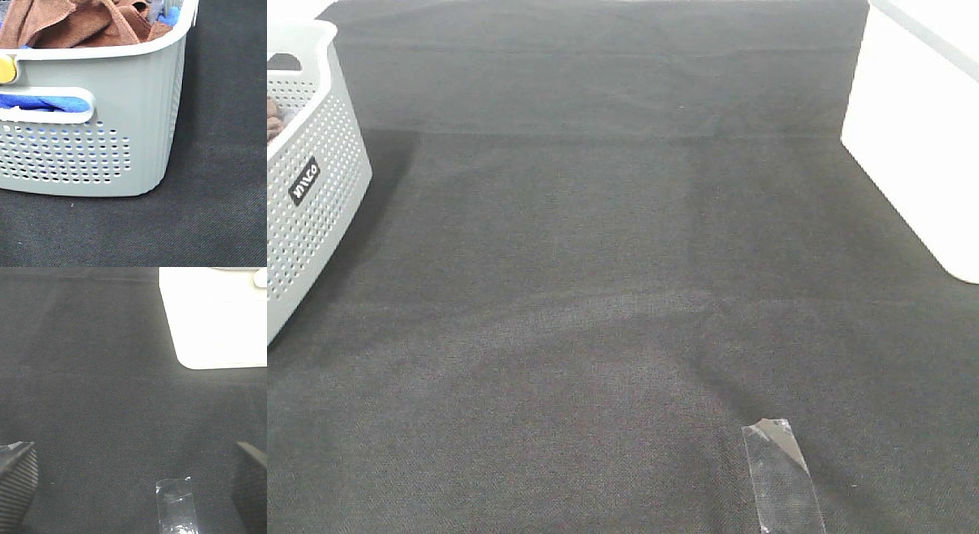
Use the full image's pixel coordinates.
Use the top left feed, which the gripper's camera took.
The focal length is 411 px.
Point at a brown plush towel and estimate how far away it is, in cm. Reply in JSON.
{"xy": [74, 13], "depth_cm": 45.3}
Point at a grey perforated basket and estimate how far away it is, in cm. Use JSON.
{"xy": [64, 138], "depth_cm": 35.4}
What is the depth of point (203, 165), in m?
0.45
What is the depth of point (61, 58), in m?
0.28
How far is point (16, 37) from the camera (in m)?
0.51
